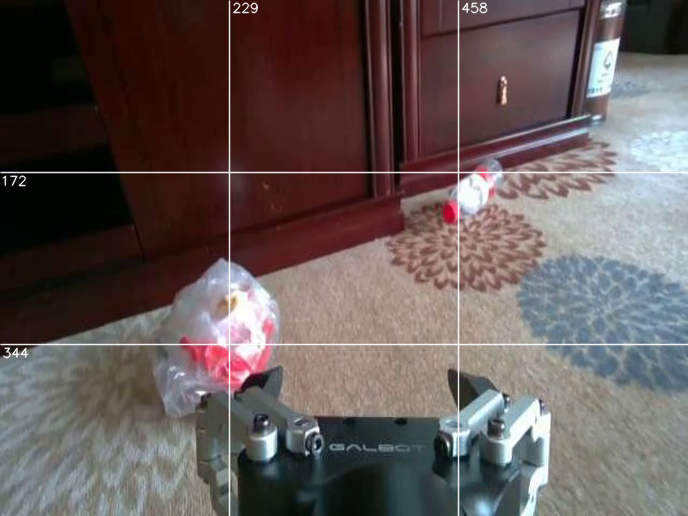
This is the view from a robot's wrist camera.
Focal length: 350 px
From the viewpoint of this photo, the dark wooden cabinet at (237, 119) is 64 centimeters away.
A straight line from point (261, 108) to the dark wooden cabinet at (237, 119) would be 5 centimeters long.
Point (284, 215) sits 73 centimeters from the camera.
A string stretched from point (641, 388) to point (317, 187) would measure 57 centimeters.
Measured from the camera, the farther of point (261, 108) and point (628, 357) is point (261, 108).
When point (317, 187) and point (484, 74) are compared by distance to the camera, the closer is point (317, 187).
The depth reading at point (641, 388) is 41 centimeters.
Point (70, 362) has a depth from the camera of 59 centimeters.
